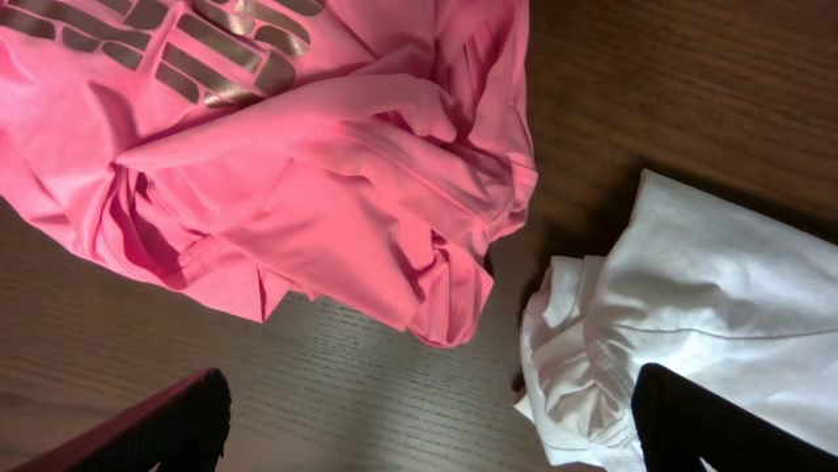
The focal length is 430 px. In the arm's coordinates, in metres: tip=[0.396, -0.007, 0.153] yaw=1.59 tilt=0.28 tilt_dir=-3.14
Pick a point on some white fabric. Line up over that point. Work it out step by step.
White fabric: at (705, 300)
Going straight down, the gripper lands at: (419, 256)
Error right in the image ≈ 0.157 m
Error up in the image ≈ -0.024 m
Image right, in the arm's axes = (cos(yaw), sin(yaw)) = (cos(1.59), sin(1.59)) = (-0.019, 1.000)
Image up, in the arm's axes = (-sin(yaw), cos(yaw)) = (-1.000, -0.019)
Move = error right * image right + error up * image up = 0.157 * (-0.019, 1.000) + (-0.024) * (-1.000, -0.019) = (0.021, 0.157) m
Target = tip + move = (0.396, -0.007) + (0.021, 0.157) = (0.417, 0.150) m
Distance to move = sqrt(0.021^2 + 0.157^2) = 0.158 m
Lined up already (within 0.02 m)? 0.158 >= 0.02, so no
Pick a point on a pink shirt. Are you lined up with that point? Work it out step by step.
Pink shirt: at (263, 148)
Going straight down, the gripper lands at: (419, 256)
Error right in the image ≈ -0.079 m
Error up in the image ≈ 0.056 m
Image right, in the arm's axes = (cos(yaw), sin(yaw)) = (cos(1.59), sin(1.59)) = (-0.019, 1.000)
Image up, in the arm's axes = (-sin(yaw), cos(yaw)) = (-1.000, -0.019)
Move = error right * image right + error up * image up = -0.079 * (-0.019, 1.000) + 0.056 * (-1.000, -0.019) = (-0.054, -0.080) m
Target = tip + move = (0.396, -0.007) + (-0.054, -0.080) = (0.342, -0.087) m
Distance to move = sqrt((-0.054)^2 + (-0.080)^2) = 0.097 m
Lined up (within 0.02 m)? 0.097 >= 0.02, so no
